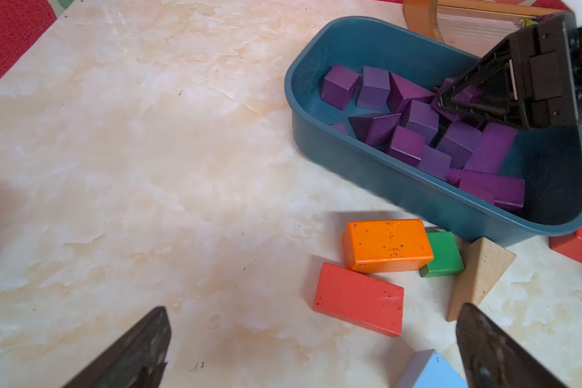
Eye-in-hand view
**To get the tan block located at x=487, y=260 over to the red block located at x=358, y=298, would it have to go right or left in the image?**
Left.

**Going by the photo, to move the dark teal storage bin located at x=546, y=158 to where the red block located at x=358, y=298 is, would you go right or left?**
Left.

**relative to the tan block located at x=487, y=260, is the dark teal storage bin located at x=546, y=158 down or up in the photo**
Up.

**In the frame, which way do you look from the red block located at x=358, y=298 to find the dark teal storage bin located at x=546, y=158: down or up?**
Up.

